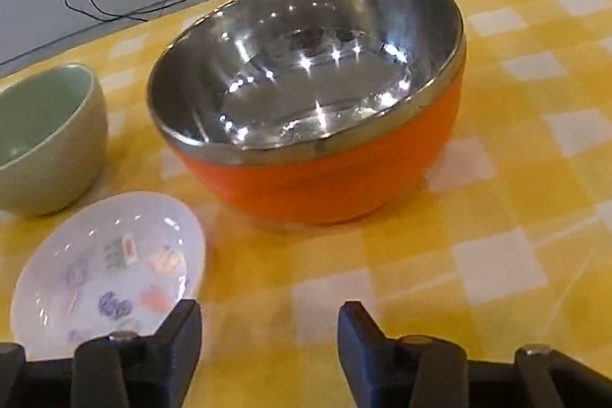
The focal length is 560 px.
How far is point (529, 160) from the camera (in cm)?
23.0
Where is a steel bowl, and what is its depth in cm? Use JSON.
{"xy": [314, 98], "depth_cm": 25.0}
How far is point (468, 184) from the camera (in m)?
0.232
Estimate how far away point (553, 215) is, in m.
0.205
